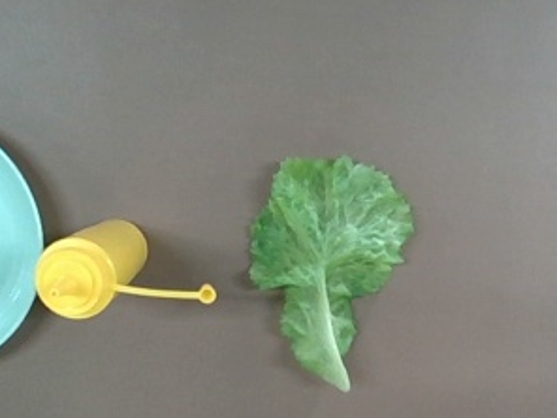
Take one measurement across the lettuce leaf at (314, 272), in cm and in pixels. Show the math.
True span ≈ 13.9 cm
Edge pixels: (288, 337), (358, 164)
Span in the image = √((358 - 288)² + (337 - 164)²) = 187 px
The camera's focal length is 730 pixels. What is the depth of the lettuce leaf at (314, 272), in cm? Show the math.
Distance = focal length × true span / span in the image = 730 × 13.9 / 187 = 54.3 cm
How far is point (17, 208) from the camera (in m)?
0.542
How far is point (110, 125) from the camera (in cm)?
54.4
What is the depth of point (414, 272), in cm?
56.1
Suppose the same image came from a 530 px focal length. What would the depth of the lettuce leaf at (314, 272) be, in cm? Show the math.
Distance = focal length × true span / span in the image = 530 × 13.9 / 187 = 39.4 cm
